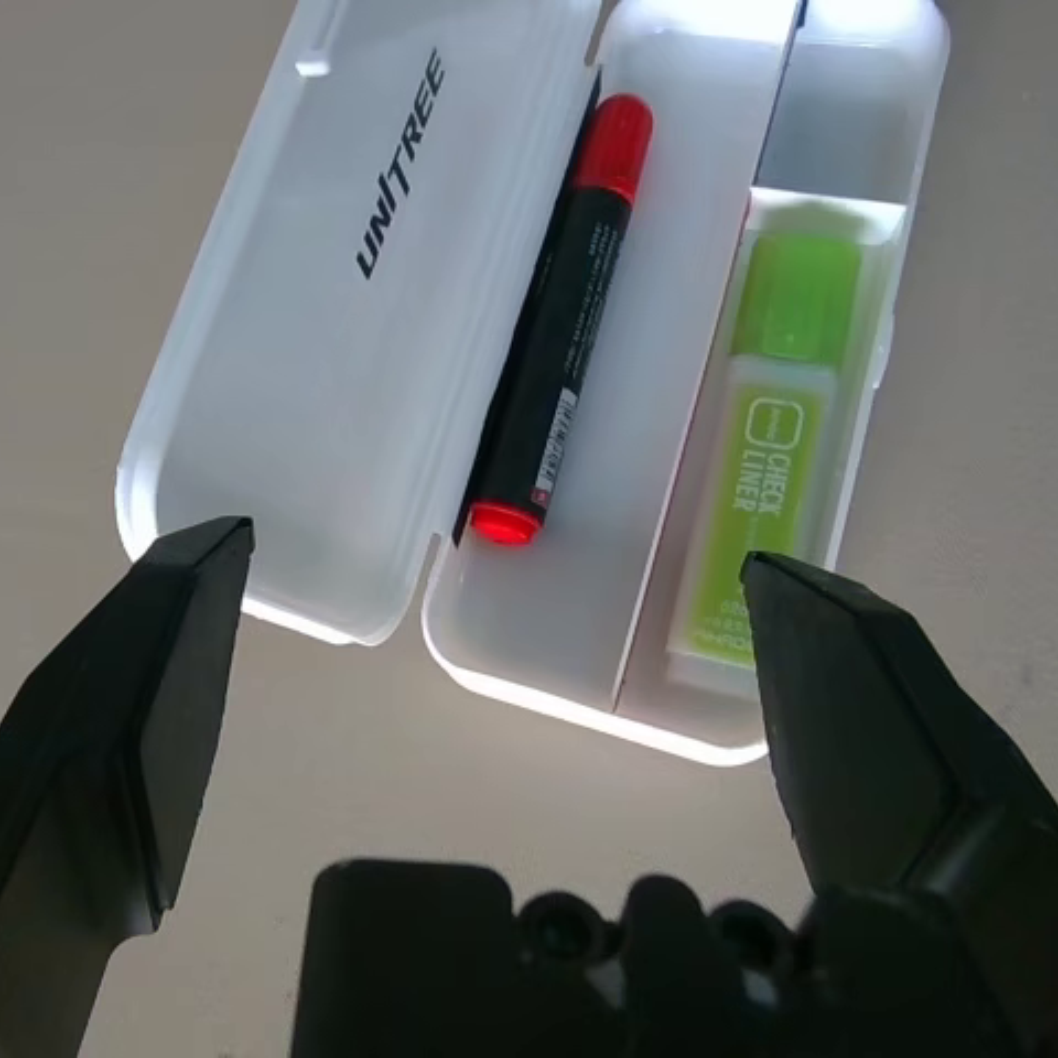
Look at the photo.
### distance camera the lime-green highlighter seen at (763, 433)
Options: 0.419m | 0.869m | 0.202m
0.202m

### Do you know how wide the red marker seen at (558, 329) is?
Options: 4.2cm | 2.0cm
2.0cm

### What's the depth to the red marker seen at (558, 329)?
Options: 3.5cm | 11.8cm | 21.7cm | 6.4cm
21.7cm

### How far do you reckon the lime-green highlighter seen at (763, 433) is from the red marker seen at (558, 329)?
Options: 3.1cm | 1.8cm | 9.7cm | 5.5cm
5.5cm

